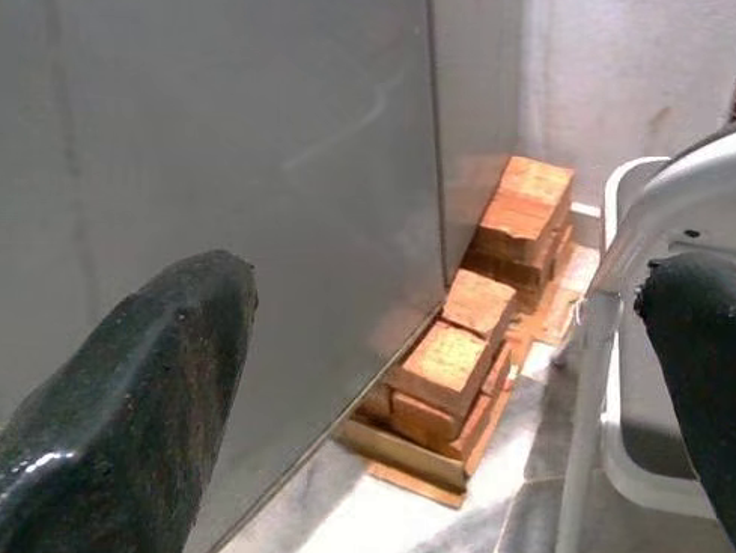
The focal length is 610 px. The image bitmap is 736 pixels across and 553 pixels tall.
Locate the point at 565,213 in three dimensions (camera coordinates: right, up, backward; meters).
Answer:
(0.327, 0.104, -0.971)

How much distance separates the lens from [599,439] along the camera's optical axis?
0.45 metres

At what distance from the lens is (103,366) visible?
0.216 ft

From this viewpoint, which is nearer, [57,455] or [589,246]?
[57,455]

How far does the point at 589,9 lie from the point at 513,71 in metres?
0.13

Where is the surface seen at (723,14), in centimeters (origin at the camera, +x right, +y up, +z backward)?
(45.6, 33.6, -72.5)

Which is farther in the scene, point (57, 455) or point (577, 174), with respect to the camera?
point (577, 174)

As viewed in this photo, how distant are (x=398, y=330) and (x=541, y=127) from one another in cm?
46.0

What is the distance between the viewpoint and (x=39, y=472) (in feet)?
0.19

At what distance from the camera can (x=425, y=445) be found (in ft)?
2.67

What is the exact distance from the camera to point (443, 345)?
76.9cm

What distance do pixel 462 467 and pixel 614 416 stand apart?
389 mm

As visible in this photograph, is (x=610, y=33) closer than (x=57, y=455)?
No

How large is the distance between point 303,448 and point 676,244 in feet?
1.50

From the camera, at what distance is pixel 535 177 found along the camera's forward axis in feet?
3.14

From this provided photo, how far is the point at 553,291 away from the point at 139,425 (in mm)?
998

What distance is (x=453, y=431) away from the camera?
771 millimetres

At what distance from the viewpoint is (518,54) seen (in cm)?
87.7

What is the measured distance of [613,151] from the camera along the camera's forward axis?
926mm

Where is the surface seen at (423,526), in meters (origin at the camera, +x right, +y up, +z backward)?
(0.075, -0.329, -0.804)

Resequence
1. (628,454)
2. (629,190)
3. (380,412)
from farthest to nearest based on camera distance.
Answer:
(380,412) → (629,190) → (628,454)

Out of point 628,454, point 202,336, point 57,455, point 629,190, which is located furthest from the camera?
point 629,190

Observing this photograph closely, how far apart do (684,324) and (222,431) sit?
7.1cm
